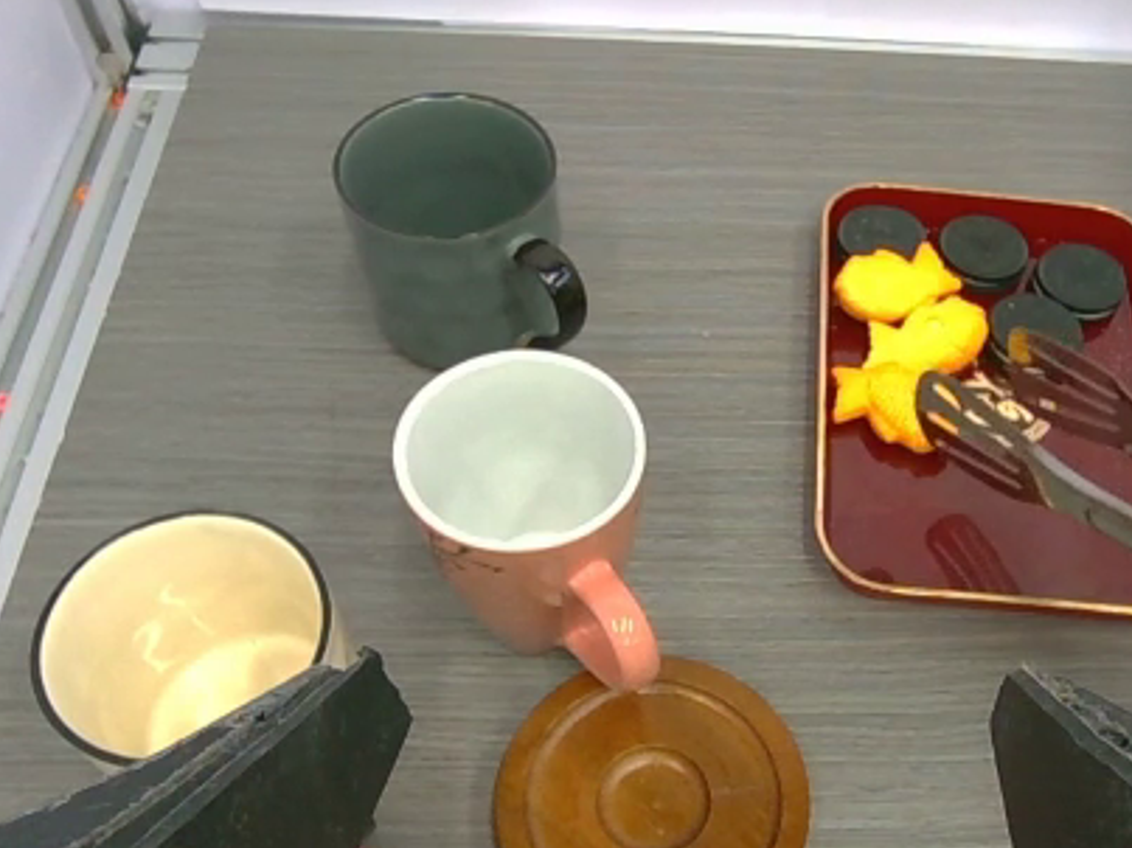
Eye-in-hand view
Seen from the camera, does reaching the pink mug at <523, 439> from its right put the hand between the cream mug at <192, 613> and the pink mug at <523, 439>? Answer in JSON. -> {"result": "no"}
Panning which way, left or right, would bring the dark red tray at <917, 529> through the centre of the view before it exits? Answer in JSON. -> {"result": "right"}
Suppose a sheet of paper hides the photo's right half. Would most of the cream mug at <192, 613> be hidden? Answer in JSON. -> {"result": "no"}
